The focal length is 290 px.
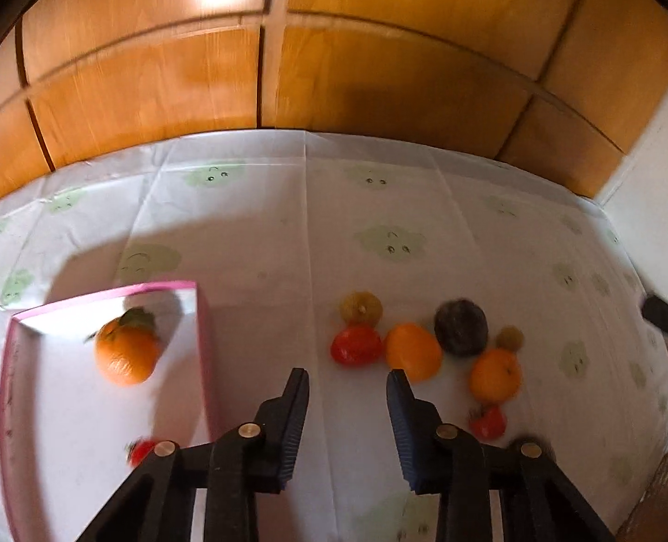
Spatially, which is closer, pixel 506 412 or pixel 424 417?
pixel 424 417

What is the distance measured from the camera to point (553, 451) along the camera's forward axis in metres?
0.147

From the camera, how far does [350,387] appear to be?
0.547 feet

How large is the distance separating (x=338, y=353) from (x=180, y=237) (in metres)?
0.160

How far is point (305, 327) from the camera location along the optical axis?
0.186 meters

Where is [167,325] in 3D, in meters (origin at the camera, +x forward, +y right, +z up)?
(0.164, -0.111, -0.033)

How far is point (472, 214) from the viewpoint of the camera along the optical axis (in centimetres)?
29.8

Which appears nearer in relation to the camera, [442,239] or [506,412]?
[506,412]

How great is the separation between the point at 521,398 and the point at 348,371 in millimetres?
146

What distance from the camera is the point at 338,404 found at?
0.159 meters

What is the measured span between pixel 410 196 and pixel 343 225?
94 millimetres

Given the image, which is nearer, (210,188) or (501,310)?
(501,310)

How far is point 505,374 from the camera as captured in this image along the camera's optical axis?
0.153 meters

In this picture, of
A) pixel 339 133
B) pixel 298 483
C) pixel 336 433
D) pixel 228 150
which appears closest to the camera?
pixel 298 483

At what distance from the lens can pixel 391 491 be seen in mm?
129

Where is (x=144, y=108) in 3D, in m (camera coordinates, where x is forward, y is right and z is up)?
(0.274, -0.253, 0.224)

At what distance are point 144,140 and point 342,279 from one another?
1.160 ft

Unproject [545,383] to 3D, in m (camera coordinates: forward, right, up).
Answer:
(0.186, 0.187, -0.094)

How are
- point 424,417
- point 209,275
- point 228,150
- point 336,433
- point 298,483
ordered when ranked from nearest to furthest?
point 424,417 → point 298,483 → point 336,433 → point 209,275 → point 228,150

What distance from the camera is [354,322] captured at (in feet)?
0.588

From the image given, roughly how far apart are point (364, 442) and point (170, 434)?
116 mm

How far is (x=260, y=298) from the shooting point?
7.60 inches

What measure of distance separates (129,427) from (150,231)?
16.3cm
